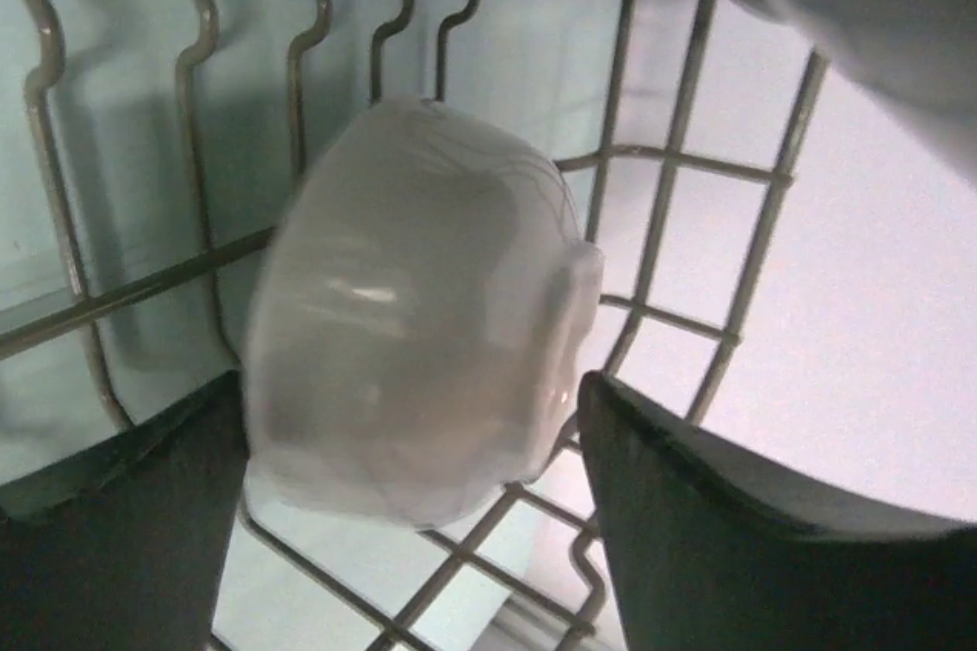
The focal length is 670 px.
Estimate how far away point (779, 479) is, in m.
0.08
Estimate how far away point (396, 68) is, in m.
0.18
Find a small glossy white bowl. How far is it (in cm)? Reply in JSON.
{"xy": [408, 302], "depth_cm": 12.0}
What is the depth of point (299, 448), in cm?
12.8
